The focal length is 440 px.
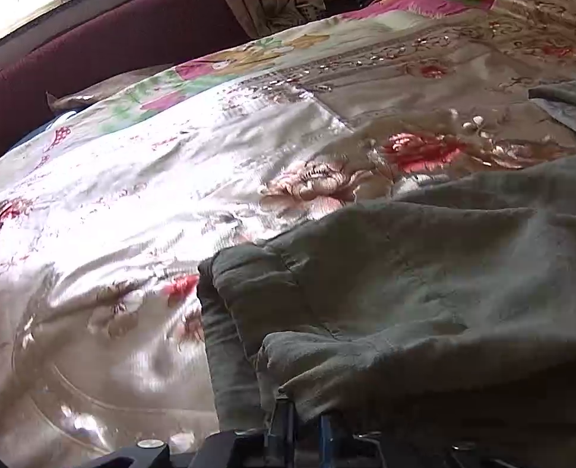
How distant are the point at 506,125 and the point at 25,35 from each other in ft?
7.046

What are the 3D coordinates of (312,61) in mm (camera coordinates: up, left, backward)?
(324, -42, -785)

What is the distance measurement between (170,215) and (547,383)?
1.176ft

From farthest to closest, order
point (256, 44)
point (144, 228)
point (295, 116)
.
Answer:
point (256, 44) > point (295, 116) > point (144, 228)

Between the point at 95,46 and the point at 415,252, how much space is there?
203.8cm

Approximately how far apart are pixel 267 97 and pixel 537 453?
0.602 m

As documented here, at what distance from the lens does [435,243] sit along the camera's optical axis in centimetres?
20.2

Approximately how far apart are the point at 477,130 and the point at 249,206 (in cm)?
25.4

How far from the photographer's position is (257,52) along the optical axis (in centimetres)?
99.1

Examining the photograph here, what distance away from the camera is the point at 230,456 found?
83mm

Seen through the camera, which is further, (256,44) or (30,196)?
(256,44)

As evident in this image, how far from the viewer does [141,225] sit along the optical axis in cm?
41.7

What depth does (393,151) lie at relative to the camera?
1.410 ft

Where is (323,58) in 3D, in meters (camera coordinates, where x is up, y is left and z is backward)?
(0.330, -0.064, -0.784)

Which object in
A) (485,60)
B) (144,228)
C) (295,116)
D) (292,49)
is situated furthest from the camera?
(292,49)

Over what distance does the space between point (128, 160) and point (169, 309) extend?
1.179 feet

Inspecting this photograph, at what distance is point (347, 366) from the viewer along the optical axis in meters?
0.141

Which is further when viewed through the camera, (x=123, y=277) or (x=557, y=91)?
(x=557, y=91)

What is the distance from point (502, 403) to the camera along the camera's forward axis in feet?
0.485

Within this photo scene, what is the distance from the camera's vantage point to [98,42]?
177.7cm

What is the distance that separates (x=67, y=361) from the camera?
279mm

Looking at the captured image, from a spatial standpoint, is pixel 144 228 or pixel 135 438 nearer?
pixel 135 438

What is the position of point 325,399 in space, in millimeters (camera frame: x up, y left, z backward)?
(-53, -12, -136)
